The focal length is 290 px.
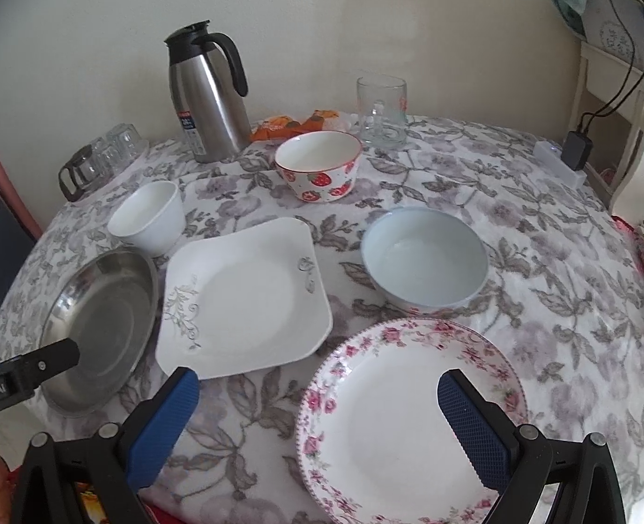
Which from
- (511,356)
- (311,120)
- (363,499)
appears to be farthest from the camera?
(311,120)

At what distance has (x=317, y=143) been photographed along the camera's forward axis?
1.318ft

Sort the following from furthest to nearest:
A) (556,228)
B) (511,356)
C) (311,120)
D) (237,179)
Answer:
(311,120) → (237,179) → (556,228) → (511,356)

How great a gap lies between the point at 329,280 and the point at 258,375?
0.386 feet

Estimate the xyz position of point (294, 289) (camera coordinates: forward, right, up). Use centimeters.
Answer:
(28.6, -2.8, -2.7)

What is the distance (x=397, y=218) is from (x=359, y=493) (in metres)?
0.25

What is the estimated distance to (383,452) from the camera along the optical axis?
0.18 meters

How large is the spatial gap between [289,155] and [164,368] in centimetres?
31.4

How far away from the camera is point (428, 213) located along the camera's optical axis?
0.895 feet

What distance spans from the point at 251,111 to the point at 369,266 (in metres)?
0.57

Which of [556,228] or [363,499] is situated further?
[556,228]

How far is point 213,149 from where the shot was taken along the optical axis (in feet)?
1.60

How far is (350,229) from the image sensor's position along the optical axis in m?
0.34

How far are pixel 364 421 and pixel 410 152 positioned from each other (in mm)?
398

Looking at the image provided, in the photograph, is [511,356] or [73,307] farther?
[73,307]

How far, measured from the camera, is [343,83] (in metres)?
0.55

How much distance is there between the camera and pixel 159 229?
0.33m

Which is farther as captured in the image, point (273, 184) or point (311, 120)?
point (311, 120)

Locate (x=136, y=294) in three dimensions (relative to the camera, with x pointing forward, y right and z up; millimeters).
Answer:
(317, -241, -38)

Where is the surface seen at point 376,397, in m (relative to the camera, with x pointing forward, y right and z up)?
(0.211, 0.045, -0.108)

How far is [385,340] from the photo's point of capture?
22.9cm

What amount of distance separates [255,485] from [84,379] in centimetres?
25.6

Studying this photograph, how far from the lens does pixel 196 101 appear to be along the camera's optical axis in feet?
1.36
